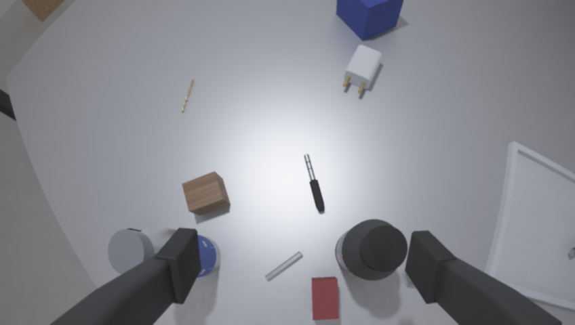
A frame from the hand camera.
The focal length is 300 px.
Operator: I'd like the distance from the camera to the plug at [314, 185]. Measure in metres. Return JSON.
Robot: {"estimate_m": 0.298}
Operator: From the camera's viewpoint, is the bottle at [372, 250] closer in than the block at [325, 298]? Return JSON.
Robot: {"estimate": true}
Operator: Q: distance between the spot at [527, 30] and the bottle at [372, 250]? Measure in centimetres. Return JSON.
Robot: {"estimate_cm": 49.8}
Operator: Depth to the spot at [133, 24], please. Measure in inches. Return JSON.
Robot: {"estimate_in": 16.5}
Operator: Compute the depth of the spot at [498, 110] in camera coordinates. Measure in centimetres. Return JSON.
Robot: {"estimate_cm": 31.7}
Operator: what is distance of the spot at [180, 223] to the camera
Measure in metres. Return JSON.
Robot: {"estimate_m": 0.307}
